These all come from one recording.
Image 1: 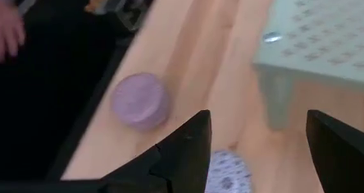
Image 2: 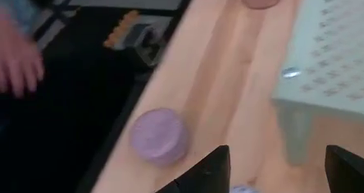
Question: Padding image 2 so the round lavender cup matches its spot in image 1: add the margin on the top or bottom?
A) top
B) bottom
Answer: B) bottom

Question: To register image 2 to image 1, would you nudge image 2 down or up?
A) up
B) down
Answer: A) up

